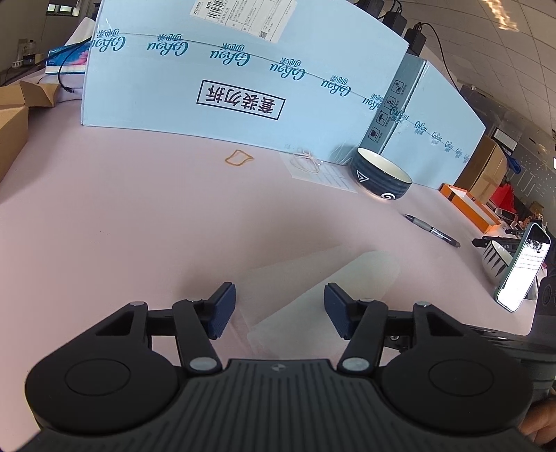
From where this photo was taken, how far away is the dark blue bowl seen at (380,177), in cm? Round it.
around 38 centimeters
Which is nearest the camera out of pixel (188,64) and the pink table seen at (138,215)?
the pink table seen at (138,215)
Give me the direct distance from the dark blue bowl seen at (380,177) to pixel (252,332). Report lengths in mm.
around 316 millimeters
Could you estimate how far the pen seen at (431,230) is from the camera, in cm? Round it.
around 39 centimeters
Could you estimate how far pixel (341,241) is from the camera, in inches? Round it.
around 11 inches
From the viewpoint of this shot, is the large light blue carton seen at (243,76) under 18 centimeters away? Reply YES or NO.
NO
